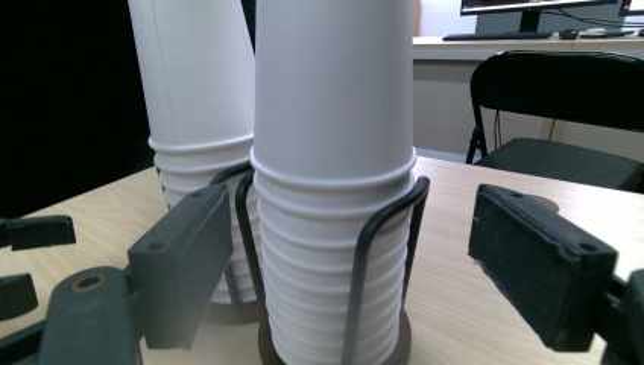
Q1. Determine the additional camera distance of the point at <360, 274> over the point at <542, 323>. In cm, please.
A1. 7.9 cm more distance.

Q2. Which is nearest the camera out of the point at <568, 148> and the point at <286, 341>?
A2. The point at <286, 341> is closest.

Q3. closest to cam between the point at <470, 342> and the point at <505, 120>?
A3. The point at <470, 342>, it seems.

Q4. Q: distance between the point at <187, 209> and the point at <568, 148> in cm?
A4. Straight line: 130.8 cm.

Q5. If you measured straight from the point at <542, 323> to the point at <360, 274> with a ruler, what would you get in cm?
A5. ~8.5 cm

